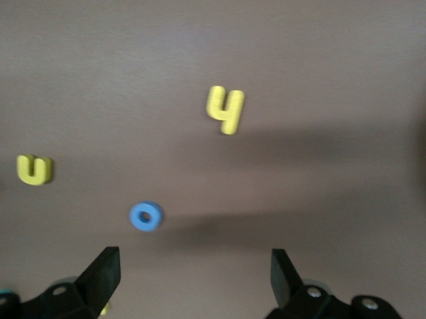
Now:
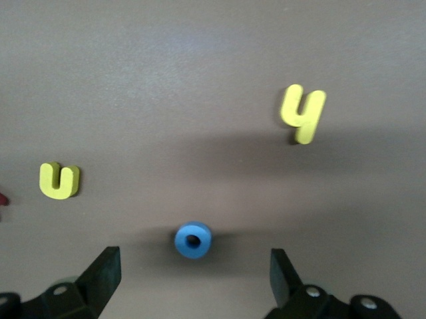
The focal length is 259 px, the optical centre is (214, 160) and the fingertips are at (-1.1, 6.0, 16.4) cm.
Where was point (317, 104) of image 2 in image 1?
[237, 101]
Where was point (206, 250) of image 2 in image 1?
[156, 224]
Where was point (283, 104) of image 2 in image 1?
[209, 102]
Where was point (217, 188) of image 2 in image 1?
[163, 173]
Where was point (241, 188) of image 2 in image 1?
[182, 173]
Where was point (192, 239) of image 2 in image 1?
[144, 215]
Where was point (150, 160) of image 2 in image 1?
[107, 151]
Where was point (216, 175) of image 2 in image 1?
[161, 162]
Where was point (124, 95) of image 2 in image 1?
[83, 98]
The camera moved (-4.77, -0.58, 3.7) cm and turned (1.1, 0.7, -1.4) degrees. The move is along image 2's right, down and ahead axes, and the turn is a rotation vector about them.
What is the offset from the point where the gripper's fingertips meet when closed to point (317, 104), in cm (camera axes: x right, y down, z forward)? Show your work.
In image 1: (237, 101)
Lens distortion: small
Corrected for the turn = (237, 101) rotated by (-1.1, -0.7, 1.4) degrees = (235, 107)
Parallax in x = 235 − 317 = -82 px
Pixels from centre = 235 − 214 = 21 px
Depth = (focal length × move right − pixels from centre × move ahead) ÷ parallax = (259 × (-4.77) − 21 × 3.7) ÷ (-82) = (-1235.43 − 77.7) ÷ (-82) = -1313.13 ÷ (-82) = 16.0 cm
Right of the camera = (x − centre x) × depth ÷ focal length = (317 − 214) × 16.0 ÷ 259 = 6.4 cm
Down from the camera = (y − centre y) × depth ÷ focal length = (104 − 160) × 16.0 ÷ 259 = -3.5 cm
Offset = (right, down, depth) − fingertips = (6.4, -3.5, 16.0) − (-1.1, 6.0, 16.4) = (7.5, -9.5, -0.4) cm
Between the fingers? no
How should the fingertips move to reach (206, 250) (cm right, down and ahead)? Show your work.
In image 1: (156, 224)
Lens distortion: small
Corrected for the turn = (156, 224) rotated by (-1.1, -0.7, 1.4) degrees = (151, 228)
Parallax in x = 151 − 206 = -55 px
Pixels from centre = 151 − 214 = -63 px
Depth = (focal length × move right − pixels from centre × move ahead) ÷ parallax = (259 × (-4.77) − (-63) × 3.7) ÷ (-55) = (-1235.43 − (-233.1)) ÷ (-55) = -1002.33 ÷ (-55) = 18.2 cm
Right of the camera = (x − centre x) × depth ÷ focal length = (206 − 214) × 18.2 ÷ 259 = -0.6 cm
Down from the camera = (y − centre y) × depth ÷ focal length = (250 − 160) × 18.2 ÷ 259 = 6.3 cm
Offset = (right, down, depth) − fingertips = (-0.6, 6.3, 18.2) − (-1.1, 6.0, 16.4) = (0.5, 0.3, 1.8) cm
Between the fingers? no
